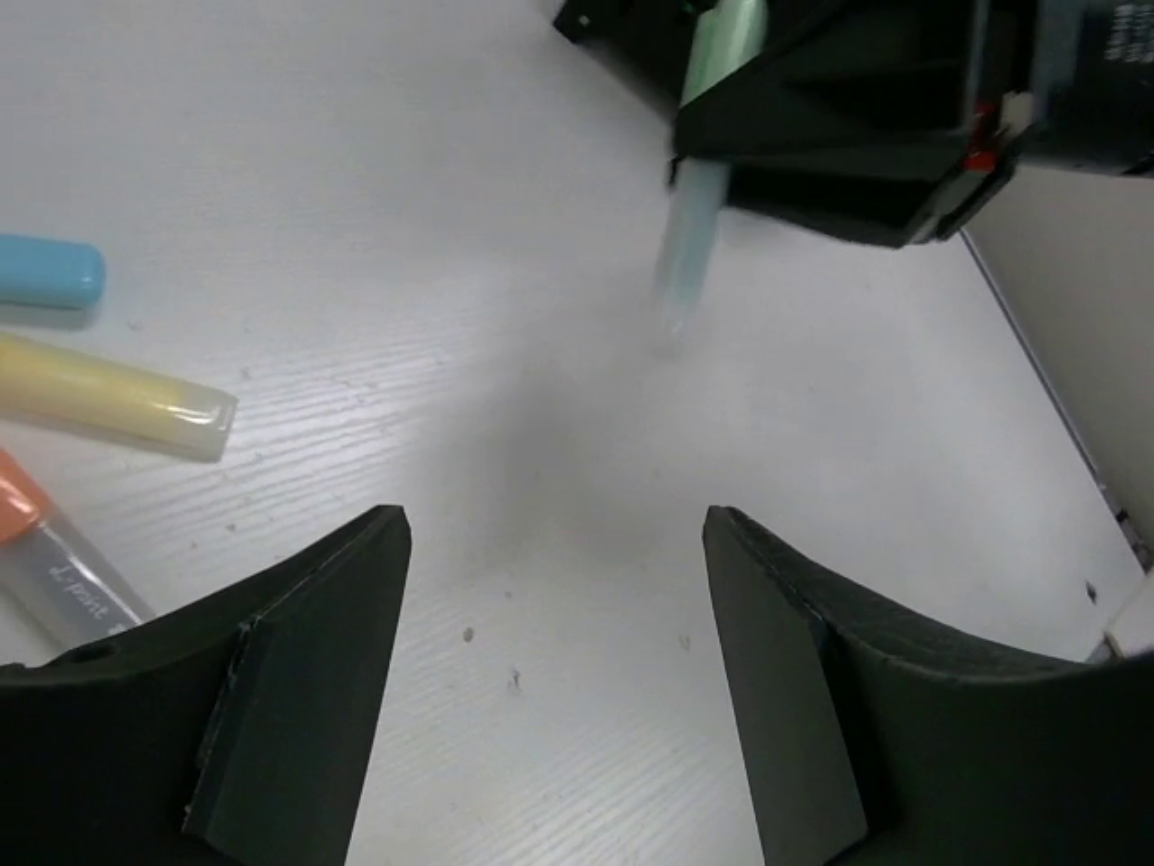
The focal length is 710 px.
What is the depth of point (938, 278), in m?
0.577
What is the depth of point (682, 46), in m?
0.421
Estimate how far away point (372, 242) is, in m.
0.324
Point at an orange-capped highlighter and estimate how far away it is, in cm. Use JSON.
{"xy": [58, 576], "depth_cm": 21.8}
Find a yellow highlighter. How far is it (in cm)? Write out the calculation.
Position in the image: (45, 379)
Edge pixels: (104, 425), (120, 364)
Apparent span = sqrt((120 - 104)**2 + (425 - 364)**2) = 63 px
Real span ~ 2.2 cm
Depth = focal length * real span / apparent span = 710 * 2.2 / 63 = 24.8 cm
